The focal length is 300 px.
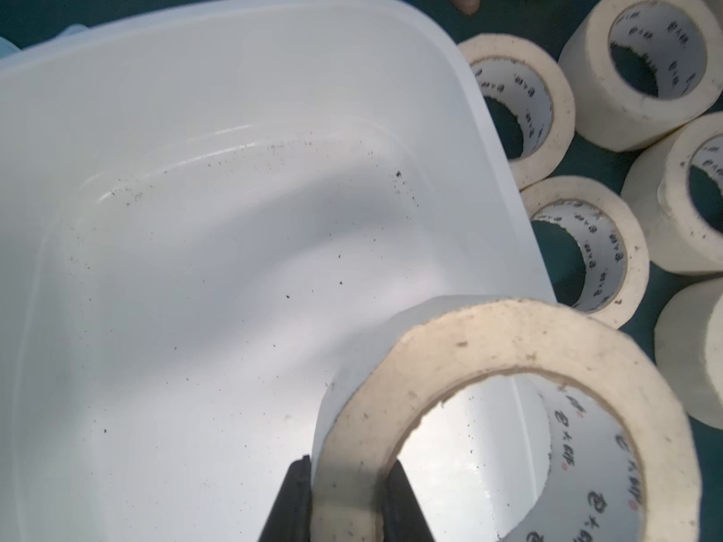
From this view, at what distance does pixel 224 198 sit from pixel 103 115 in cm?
8.2

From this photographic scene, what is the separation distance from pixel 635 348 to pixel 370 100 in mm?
216

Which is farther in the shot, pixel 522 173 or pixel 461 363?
pixel 522 173

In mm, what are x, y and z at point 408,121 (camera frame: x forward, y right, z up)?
(238, 36, 107)

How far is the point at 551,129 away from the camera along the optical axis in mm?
235

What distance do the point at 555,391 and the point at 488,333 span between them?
0.121 ft

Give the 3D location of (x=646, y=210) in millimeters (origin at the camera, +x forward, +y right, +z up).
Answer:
(244, 223, 44)

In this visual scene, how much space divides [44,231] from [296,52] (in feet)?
0.70

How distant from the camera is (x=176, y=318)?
0.752 feet

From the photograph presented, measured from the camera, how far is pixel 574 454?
103 mm

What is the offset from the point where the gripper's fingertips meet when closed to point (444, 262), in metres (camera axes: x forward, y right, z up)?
(0.153, 0.069, 0.060)

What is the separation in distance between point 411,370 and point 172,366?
8.72 inches

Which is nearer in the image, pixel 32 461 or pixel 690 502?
pixel 690 502

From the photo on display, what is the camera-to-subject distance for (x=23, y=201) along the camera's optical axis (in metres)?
0.19

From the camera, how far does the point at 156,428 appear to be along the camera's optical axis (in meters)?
0.22

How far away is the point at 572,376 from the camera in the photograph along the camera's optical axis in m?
0.08

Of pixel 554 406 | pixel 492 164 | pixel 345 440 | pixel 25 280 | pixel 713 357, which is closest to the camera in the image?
pixel 345 440

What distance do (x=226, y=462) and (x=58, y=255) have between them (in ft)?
0.63

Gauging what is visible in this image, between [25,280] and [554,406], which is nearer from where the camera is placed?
[554,406]

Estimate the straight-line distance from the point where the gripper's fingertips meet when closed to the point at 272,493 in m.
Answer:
0.17

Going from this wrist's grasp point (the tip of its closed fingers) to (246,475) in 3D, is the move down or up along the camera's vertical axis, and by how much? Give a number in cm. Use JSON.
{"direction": "down", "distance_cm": 8.9}

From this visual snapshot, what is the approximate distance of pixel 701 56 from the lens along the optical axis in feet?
0.82

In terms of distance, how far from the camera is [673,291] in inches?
10.19

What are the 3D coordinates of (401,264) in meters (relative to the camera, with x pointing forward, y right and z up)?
(0.244, 0.032, 0.004)

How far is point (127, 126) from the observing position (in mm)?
200

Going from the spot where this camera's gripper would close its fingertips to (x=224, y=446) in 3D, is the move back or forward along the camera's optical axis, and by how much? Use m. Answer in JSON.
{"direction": "forward", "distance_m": 0.127}

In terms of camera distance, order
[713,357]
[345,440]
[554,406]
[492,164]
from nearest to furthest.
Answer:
[345,440]
[554,406]
[492,164]
[713,357]
